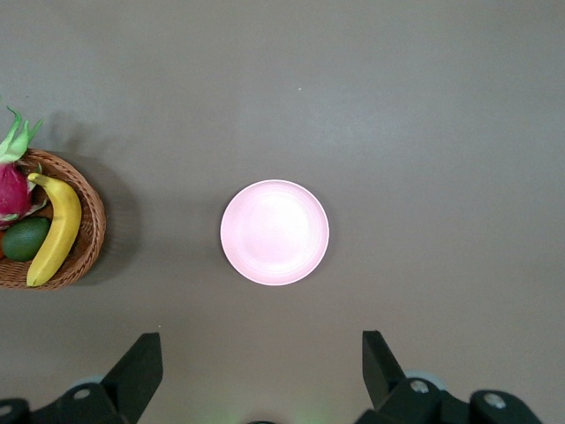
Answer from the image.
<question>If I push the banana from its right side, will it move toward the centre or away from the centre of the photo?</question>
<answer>Away from the centre</answer>
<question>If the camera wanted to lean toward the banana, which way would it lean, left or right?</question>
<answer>Left</answer>
